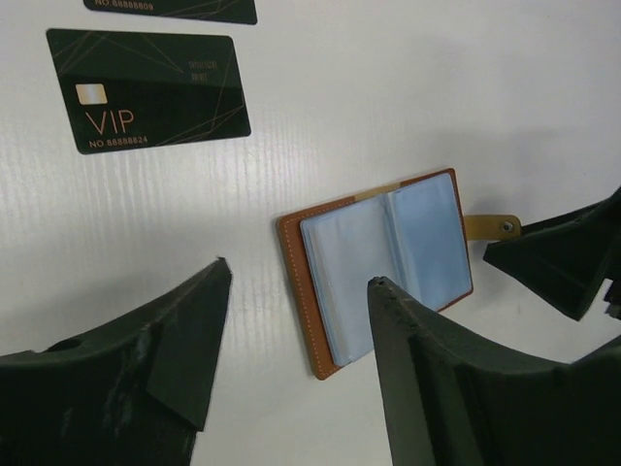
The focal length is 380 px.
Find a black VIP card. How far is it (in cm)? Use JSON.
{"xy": [139, 89], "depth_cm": 17.9}
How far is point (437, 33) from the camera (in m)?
0.29
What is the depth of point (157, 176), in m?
0.18
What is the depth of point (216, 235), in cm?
20.1
